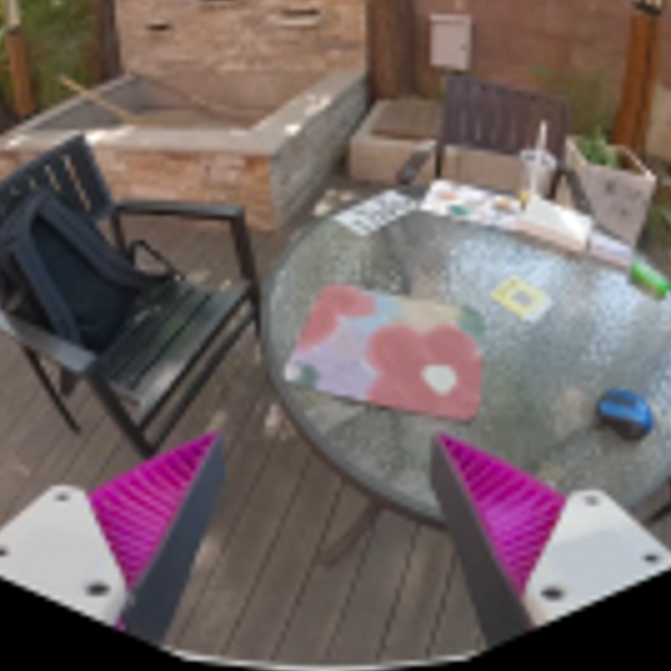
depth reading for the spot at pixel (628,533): 0.08 m
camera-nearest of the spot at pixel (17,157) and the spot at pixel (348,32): The spot at pixel (17,157)
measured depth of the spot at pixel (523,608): 0.07 m
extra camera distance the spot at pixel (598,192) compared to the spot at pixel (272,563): 0.65 m
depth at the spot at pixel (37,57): 2.70 m
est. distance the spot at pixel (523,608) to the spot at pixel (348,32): 3.63 m
